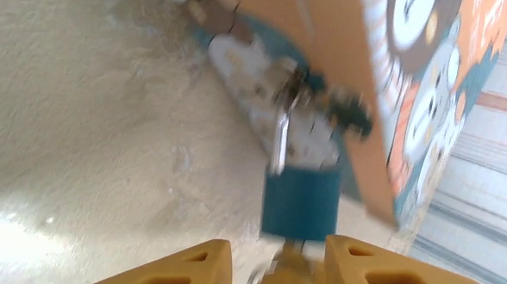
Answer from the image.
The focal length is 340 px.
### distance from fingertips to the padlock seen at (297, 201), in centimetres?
1.7 centimetres

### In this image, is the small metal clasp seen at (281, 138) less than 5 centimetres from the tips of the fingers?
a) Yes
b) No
a

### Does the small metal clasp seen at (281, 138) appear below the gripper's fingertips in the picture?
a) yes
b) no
b

